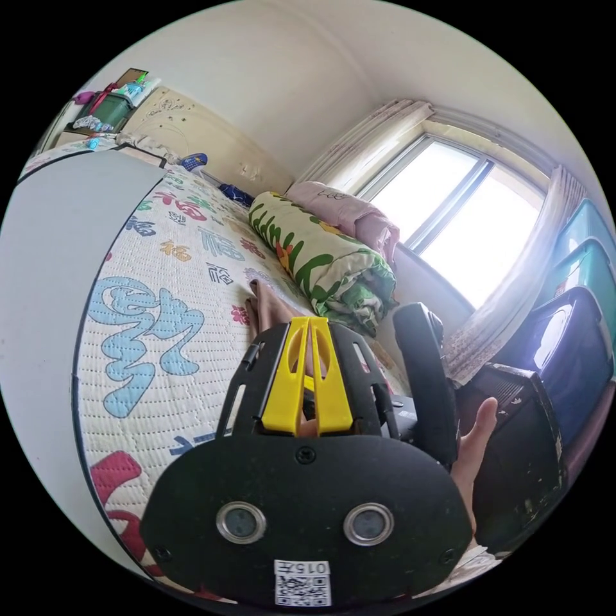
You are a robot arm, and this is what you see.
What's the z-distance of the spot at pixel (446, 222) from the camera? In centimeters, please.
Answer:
About 123.5 cm.
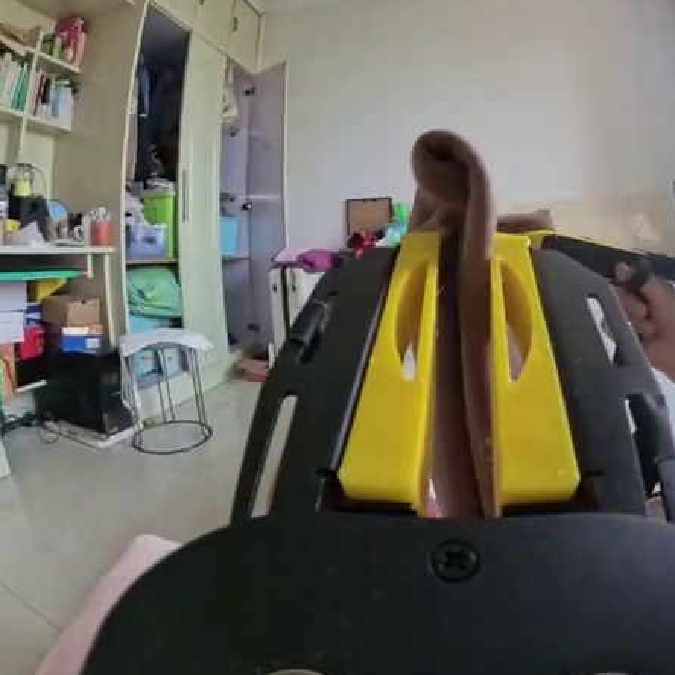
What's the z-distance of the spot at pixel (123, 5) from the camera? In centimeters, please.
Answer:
About 217.9 cm.
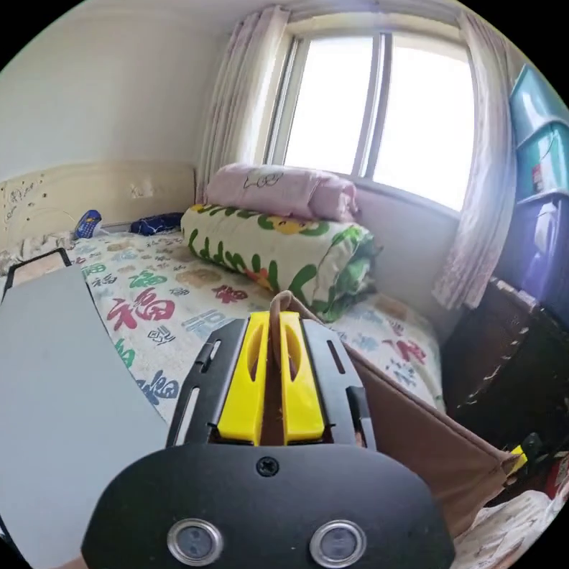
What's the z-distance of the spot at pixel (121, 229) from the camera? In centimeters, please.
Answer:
About 148.9 cm.
